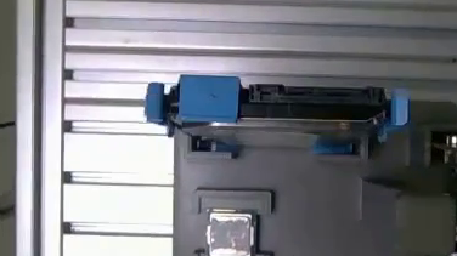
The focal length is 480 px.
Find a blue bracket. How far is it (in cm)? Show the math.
Location: (209, 100)
Edges: (178, 98), (238, 98)
Apparent size = 238 - 178 = 60 px
Real size: about 2.7 cm
Distance from the camera = focal length * real size / apparent size = 480 * 2.7 / 60 = 21.6 cm
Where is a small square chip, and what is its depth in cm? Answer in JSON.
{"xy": [230, 237], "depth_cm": 35.4}
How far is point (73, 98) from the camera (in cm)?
36.9
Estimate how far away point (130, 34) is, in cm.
36.6
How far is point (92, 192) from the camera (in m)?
0.371
